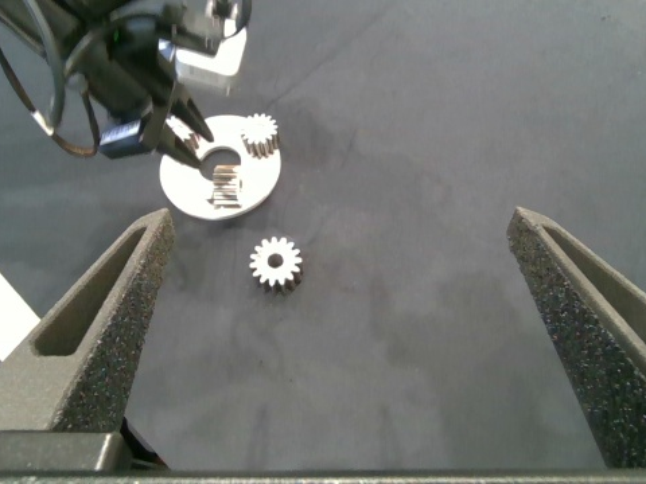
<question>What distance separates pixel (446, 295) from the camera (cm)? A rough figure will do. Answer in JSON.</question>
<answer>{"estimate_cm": 43}</answer>
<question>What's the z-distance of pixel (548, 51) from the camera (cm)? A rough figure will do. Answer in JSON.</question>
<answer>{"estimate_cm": 56}</answer>
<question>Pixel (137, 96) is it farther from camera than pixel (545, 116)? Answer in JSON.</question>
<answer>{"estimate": false}</answer>
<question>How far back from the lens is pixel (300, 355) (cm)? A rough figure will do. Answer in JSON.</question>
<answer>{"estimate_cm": 41}</answer>
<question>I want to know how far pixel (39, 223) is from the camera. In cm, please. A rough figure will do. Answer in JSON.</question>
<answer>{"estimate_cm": 47}</answer>
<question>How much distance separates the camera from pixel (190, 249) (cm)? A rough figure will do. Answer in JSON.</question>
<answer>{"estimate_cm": 46}</answer>
